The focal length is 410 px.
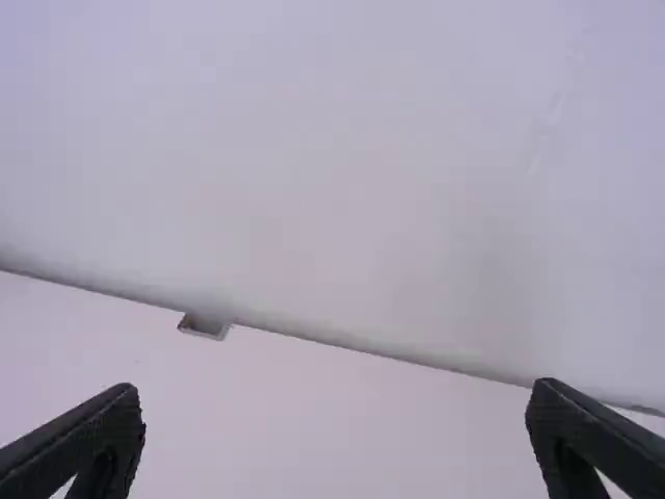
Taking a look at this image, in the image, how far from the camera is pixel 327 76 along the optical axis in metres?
0.344

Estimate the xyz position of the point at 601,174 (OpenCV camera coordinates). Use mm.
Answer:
(229, -69, 346)

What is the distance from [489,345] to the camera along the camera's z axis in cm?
50.2

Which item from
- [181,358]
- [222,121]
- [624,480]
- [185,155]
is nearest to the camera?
[624,480]

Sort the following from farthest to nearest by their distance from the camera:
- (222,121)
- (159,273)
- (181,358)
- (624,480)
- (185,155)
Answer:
(159,273)
(181,358)
(185,155)
(222,121)
(624,480)

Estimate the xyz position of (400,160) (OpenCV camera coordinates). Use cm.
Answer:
(6.2, -8.7, 37.8)

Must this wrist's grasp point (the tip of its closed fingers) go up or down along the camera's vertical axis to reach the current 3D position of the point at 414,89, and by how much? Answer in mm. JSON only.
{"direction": "up", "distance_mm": 171}

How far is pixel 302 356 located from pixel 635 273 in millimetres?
375

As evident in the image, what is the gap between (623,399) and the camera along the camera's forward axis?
0.511m

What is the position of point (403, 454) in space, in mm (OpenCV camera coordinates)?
(75, 215, 434)

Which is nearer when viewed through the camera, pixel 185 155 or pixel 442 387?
pixel 185 155

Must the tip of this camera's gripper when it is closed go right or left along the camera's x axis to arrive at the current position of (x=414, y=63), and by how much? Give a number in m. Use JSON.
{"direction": "right", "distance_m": 0.063}

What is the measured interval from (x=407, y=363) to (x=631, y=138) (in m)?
0.340

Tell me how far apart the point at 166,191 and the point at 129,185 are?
0.047 meters

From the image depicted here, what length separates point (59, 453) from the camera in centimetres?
6.8

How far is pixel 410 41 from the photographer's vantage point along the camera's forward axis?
12.38 inches

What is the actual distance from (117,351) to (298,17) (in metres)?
0.428

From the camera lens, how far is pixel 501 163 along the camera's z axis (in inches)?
14.15

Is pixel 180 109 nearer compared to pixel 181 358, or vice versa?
pixel 180 109

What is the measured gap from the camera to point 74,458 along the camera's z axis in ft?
0.234

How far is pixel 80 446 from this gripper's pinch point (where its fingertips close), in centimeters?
5.1

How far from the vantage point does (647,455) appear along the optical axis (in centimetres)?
6.0

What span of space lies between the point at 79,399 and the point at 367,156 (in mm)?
407

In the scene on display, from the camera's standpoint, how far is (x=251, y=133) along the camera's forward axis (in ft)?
1.289

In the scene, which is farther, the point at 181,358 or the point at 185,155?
the point at 181,358

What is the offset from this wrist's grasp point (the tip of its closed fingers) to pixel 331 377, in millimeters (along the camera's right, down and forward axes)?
(-3, 116, 404)

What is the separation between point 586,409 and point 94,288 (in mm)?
662
